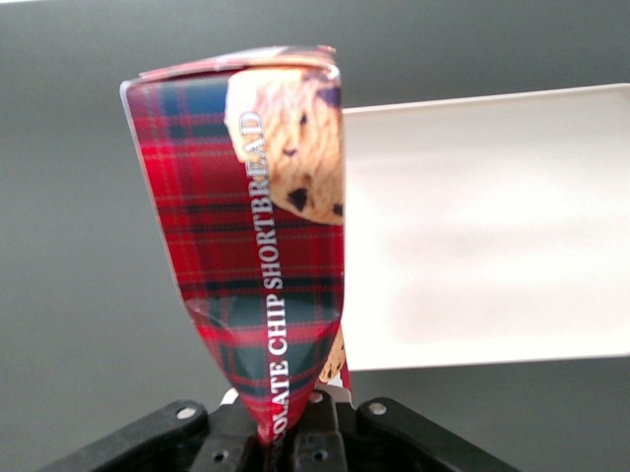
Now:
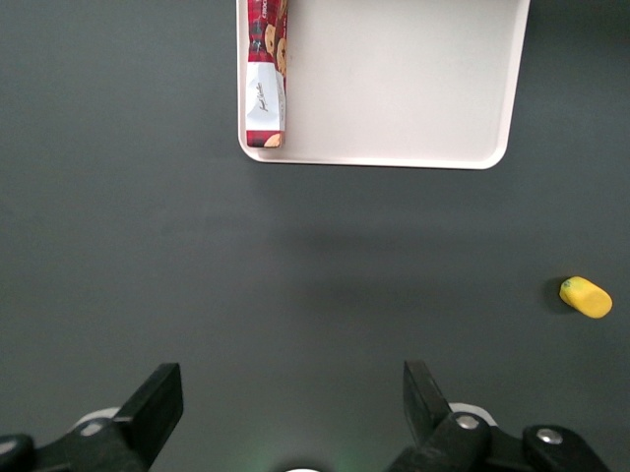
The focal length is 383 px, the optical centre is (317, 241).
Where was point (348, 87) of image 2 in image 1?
[409, 263]
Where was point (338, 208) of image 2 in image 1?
hidden
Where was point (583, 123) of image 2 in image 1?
out of view
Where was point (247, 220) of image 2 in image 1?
hidden
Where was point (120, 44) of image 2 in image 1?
[140, 248]
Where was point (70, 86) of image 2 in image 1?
[90, 297]
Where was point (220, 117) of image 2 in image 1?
hidden
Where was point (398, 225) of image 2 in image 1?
[494, 424]
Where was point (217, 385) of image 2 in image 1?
out of view
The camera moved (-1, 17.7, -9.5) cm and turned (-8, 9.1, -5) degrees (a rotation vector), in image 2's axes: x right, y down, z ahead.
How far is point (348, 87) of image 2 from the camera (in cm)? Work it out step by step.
Match in image 1: (409, 263)
Lens distortion: small
With the camera's turn undone = (409, 263) rotated by (8, -9.1, 5) degrees = (347, 215)
Shift in y = 215 - 87 = 128 px
Pixels from centre = 215 - 241 = -26 px
Depth = (focal length · move down - pixels from centre · move ahead) / shift = (383 · 17.7 - (-26) · (-9.5)) / 128 = (6779.1 - 247) / 128 = 6532.1 / 128 = 51.0 cm
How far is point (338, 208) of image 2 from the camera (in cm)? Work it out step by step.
Match in image 1: hidden, so can't triangulate
Estimated depth ≈ 55.0 cm
